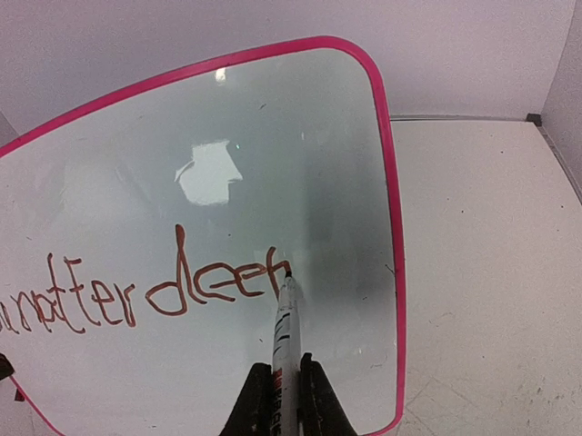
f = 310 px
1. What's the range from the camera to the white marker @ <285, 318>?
Approximately 0.122 m
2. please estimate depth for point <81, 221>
Approximately 0.148 m
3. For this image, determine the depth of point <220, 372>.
Approximately 0.180 m
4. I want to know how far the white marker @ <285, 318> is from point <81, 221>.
Approximately 0.122 m
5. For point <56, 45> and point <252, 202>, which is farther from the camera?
Point <56, 45>
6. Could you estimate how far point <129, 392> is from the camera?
Approximately 0.190 m
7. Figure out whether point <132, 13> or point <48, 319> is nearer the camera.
Point <48, 319>
